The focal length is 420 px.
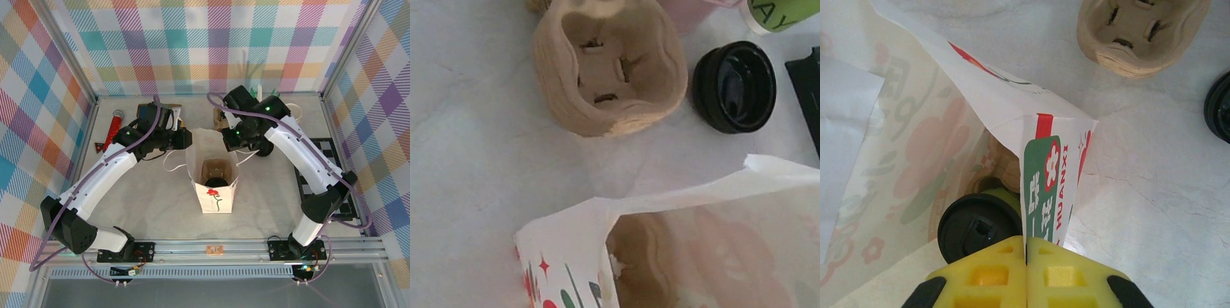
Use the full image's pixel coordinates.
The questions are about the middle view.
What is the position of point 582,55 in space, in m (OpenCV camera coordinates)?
(-0.026, -0.079, 0.346)

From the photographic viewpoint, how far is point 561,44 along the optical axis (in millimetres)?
293

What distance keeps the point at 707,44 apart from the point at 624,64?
0.503 ft

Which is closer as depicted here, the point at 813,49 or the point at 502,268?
the point at 502,268

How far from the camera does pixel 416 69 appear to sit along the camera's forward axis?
328 mm

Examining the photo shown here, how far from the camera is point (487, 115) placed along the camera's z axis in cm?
34.3

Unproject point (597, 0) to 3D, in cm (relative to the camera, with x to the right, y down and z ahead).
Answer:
(-1.3, -11.2, 31.6)

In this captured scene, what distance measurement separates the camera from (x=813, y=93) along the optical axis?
0.499 metres

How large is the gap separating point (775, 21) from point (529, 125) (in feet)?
1.023

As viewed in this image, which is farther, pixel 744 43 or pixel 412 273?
pixel 744 43

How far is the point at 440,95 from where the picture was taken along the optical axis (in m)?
0.330

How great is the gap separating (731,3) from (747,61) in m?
0.067

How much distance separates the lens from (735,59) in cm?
43.3

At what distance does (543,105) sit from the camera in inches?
14.48

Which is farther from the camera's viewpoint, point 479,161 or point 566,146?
point 566,146

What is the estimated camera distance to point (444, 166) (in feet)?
1.044

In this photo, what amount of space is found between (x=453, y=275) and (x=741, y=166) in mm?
304
